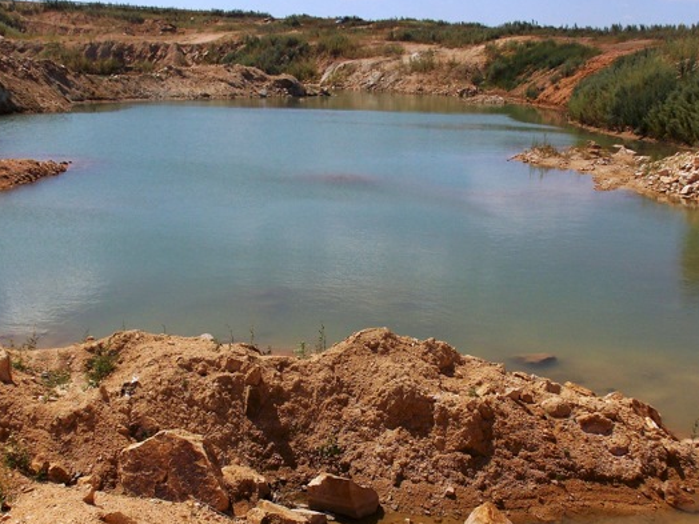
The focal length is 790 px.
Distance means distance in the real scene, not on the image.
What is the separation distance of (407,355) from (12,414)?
3.42 m

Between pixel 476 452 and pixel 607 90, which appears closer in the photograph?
pixel 476 452

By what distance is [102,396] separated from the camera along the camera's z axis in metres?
6.39

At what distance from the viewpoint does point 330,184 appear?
20924 millimetres

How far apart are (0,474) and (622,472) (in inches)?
191

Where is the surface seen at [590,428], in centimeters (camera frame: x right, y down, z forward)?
(210, 146, 689)

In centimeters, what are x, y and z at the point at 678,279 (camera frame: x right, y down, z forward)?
(557, 31, 1356)

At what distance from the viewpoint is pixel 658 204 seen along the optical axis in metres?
20.3

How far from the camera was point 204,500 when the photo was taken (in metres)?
5.64

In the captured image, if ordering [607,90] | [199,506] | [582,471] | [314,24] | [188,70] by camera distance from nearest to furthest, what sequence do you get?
1. [199,506]
2. [582,471]
3. [607,90]
4. [188,70]
5. [314,24]

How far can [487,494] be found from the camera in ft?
20.7

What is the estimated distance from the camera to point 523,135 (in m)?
33.4

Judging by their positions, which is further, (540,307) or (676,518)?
(540,307)

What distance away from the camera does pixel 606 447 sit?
6738mm

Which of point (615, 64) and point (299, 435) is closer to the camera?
point (299, 435)

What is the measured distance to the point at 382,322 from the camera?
10.4m

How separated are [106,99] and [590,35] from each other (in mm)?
37555

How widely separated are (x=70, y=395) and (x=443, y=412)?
124 inches

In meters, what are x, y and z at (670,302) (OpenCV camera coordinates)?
(4.88, 0.62, 12.16)

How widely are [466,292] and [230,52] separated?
54426 mm

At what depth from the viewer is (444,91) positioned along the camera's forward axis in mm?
54839

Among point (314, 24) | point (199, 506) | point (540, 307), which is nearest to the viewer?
point (199, 506)

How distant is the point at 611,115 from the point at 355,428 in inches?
1182
